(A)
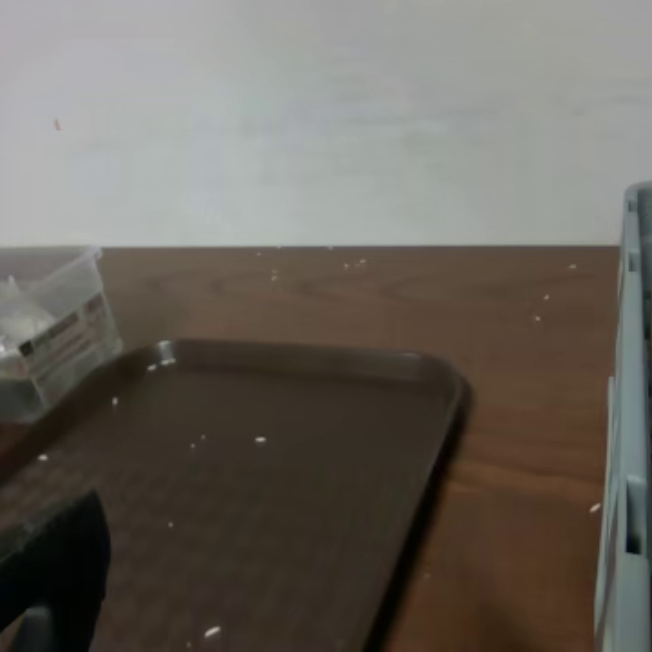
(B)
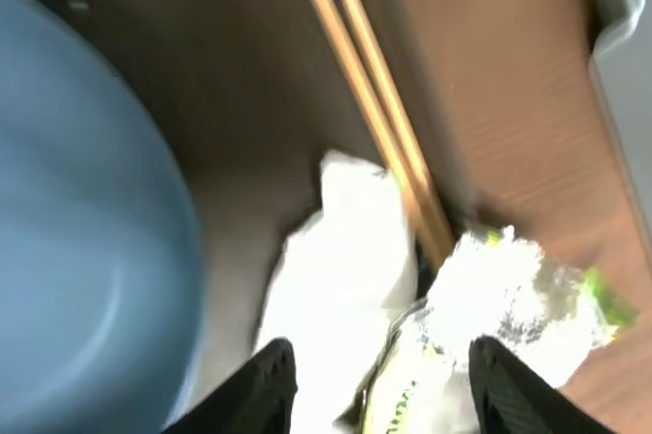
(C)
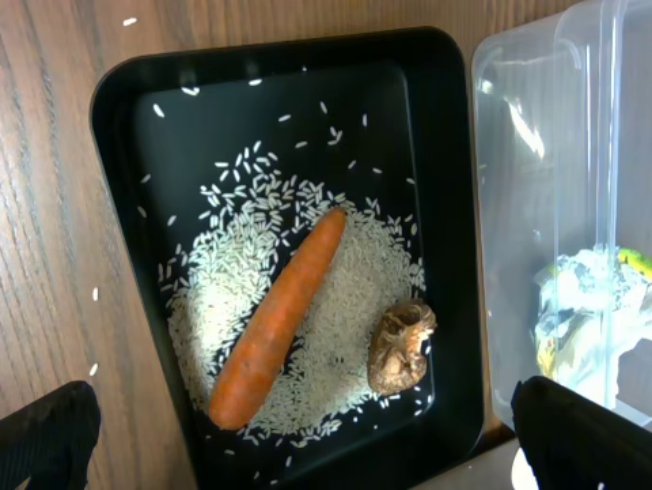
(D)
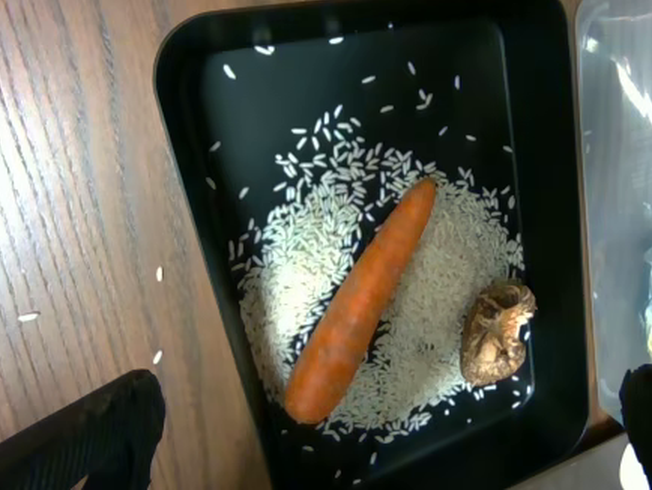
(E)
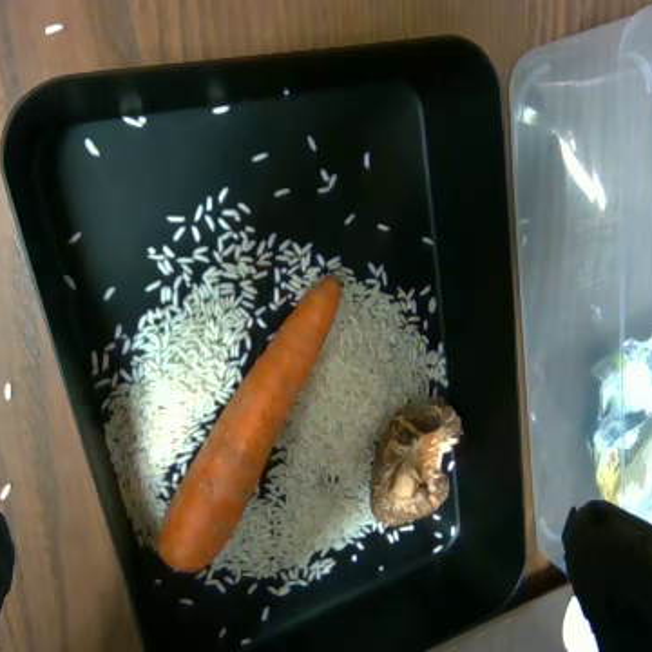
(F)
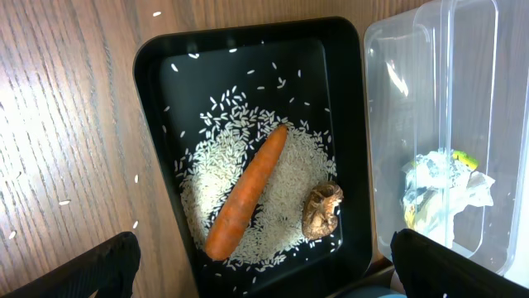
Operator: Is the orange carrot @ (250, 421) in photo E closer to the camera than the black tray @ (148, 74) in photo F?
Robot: no
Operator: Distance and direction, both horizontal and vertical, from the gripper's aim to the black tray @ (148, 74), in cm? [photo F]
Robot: left 9.0 cm, up 3.3 cm
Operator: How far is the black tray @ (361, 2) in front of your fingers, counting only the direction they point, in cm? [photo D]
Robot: about 14.5 cm
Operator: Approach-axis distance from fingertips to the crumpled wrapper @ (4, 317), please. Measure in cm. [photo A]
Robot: about 30.1 cm
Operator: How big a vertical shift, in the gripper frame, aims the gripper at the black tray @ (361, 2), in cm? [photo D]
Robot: up 6.5 cm
